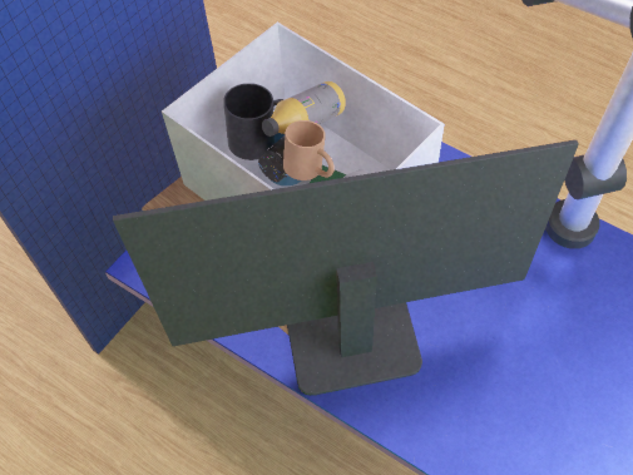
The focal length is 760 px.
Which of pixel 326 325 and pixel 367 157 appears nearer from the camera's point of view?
pixel 326 325

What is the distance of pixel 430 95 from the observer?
2.57m

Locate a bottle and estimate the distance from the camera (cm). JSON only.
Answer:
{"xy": [306, 108], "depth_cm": 136.4}

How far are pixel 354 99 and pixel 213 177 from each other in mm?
309

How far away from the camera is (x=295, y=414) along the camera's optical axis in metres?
2.00

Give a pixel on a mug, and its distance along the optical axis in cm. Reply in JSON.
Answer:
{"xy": [250, 130], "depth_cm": 139.5}

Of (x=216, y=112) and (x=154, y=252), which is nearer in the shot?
(x=154, y=252)

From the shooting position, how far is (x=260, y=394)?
203.4cm

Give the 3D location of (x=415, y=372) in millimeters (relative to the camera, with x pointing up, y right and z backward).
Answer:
(-233, 171, -1308)

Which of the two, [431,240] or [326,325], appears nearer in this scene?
[431,240]

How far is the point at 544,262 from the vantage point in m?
1.43

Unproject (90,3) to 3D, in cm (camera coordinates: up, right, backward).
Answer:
(44.1, -42.3, -145.5)

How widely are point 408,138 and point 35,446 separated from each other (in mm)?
1264

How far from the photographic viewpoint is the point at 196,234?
97.6 centimetres

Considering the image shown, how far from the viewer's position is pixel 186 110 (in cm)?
140.8

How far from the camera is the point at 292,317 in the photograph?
122.1 centimetres

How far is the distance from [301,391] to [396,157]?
0.50 meters

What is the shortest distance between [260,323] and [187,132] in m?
0.37

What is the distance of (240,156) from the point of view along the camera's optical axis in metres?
1.46

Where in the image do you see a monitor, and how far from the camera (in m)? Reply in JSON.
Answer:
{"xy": [342, 257], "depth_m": 1.091}
